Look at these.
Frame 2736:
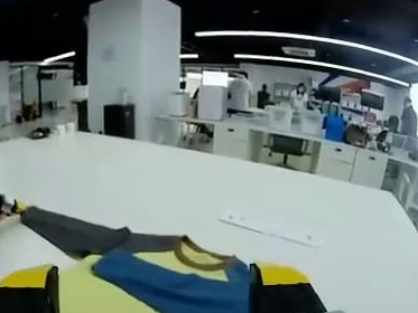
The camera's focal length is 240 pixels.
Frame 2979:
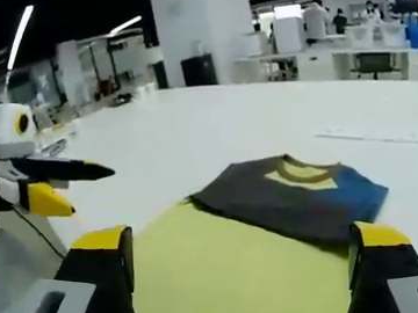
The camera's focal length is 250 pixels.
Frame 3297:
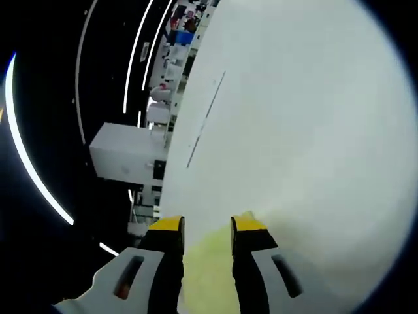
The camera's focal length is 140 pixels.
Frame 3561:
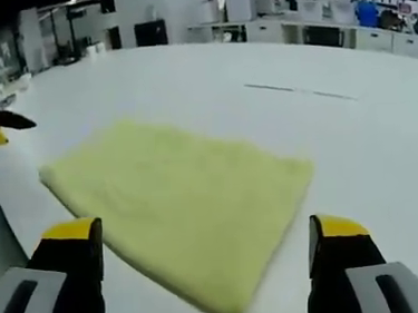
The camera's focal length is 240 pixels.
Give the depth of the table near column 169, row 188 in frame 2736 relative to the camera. Around 80cm.
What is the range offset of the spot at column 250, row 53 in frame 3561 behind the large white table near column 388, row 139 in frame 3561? The gap is 56cm.
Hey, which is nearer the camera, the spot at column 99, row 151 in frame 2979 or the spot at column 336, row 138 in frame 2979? That's the spot at column 336, row 138 in frame 2979.
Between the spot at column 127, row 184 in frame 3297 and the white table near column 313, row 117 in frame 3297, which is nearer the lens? Closer: the white table near column 313, row 117 in frame 3297
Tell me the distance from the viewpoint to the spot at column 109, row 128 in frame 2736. 277cm.
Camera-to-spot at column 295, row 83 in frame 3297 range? 9cm from the camera.
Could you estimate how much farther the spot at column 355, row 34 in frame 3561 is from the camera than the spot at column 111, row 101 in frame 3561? Something like 109cm.
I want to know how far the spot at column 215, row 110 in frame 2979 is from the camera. Approximately 100cm.
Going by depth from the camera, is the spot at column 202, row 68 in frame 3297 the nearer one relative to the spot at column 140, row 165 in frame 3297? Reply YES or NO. YES
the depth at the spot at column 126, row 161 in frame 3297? The spot at column 126, row 161 in frame 3297 sits about 275cm away.
